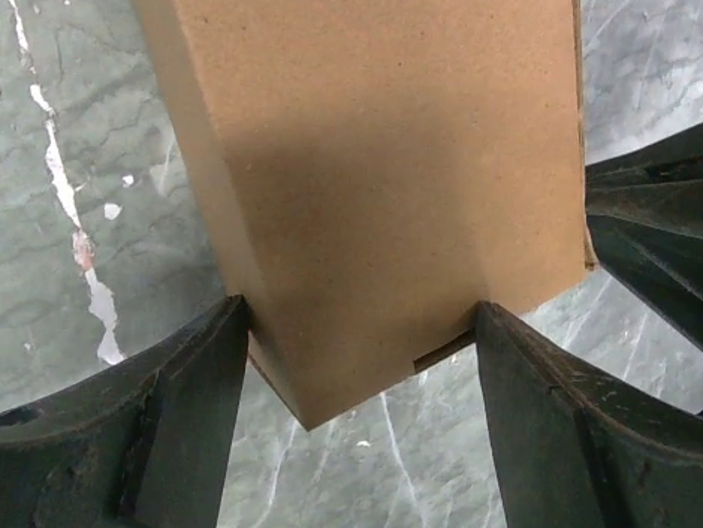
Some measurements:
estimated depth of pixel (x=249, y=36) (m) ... 0.10
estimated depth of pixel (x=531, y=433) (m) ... 0.11
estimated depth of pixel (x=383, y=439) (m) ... 0.22
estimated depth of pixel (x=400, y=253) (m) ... 0.13
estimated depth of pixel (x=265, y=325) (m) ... 0.13
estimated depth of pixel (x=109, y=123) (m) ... 0.14
